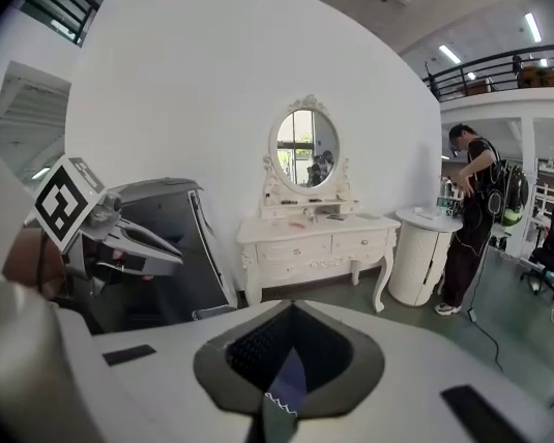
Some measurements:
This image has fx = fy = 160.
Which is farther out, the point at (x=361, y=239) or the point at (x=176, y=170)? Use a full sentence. Checking the point at (x=361, y=239) against the point at (x=176, y=170), the farther from the camera turns out to be the point at (x=176, y=170).
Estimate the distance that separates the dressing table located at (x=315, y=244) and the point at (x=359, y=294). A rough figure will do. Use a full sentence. The distance of the dressing table located at (x=315, y=244) from the point at (x=359, y=294) is about 0.90 meters.
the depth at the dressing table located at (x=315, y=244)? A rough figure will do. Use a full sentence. Measured from the camera, the dressing table located at (x=315, y=244) is 0.79 meters away.
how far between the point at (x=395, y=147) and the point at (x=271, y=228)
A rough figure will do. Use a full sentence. The point at (x=271, y=228) lies at a distance from the point at (x=395, y=147) of about 1.32 meters.
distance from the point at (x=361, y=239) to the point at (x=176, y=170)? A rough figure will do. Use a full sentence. Measured point to point, the point at (x=361, y=239) and the point at (x=176, y=170) are 1.24 meters apart.
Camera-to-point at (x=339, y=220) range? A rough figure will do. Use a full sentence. The distance between the lens and the point at (x=339, y=220) is 0.92 meters.
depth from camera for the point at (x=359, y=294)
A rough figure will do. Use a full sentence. The point at (x=359, y=294) lies at roughly 1.24 meters from the camera.
